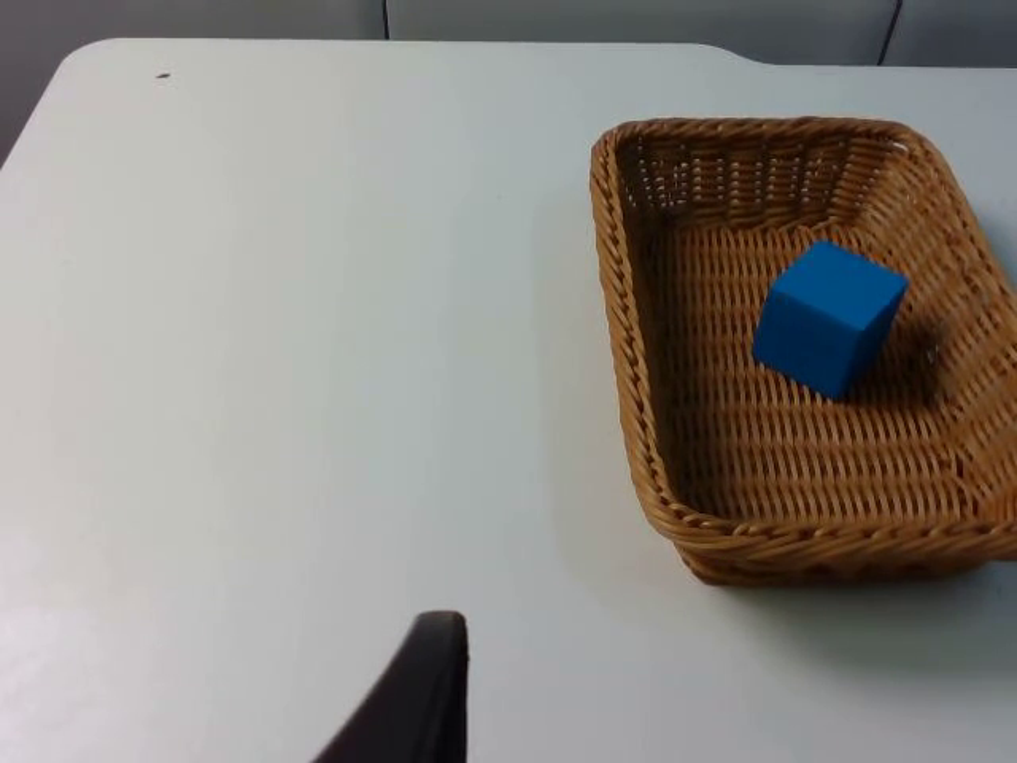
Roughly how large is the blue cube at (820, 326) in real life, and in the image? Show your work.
True span ≈ 7.0 cm
Edge pixels: (795, 378), (857, 255)
Apparent span = √((857 − 795)² + (378 − 255)²) = 138 px
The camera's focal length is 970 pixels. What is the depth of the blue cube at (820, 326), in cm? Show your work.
Distance = focal length × true span ÷ apparent span = 970 × 7.0 ÷ 138 = 49.2 cm
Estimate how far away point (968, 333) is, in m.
0.50
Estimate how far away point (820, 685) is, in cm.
42.1
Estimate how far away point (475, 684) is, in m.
0.42
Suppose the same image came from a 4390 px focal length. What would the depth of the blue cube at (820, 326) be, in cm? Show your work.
Distance = focal length × true span ÷ apparent span = 4390 × 7.0 ÷ 138 = 222.7 cm
